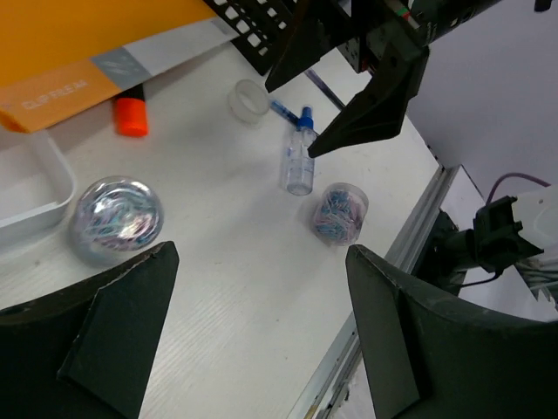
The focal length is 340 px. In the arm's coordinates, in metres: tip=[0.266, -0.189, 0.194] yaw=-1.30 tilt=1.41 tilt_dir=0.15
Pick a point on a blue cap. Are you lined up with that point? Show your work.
Blue cap: pixel (305, 121)
Spot straight below the gripper: (140, 315)
Offset right in the image ≈ 0.155 m
Offset up in the image ≈ 0.261 m
Image right, in the arm's axes = (cos(yaw), sin(yaw)) = (cos(-1.30), sin(-1.30)) = (0.267, -0.964)
Image up, in the arm's axes = (-sin(yaw), cos(yaw)) = (0.964, 0.267)
Move = offset right * image right + offset up * image up = 0.155 * (0.267, -0.964) + 0.261 * (0.964, 0.267) = (0.293, -0.080) m
Goal = tip + move = (0.266, -0.189) + (0.293, -0.080) = (0.559, -0.269) m
Length of the move = sqrt(0.293^2 + (-0.080)^2) = 0.304 m
Lined up (within 0.02 m)? 0.304 >= 0.02, so no
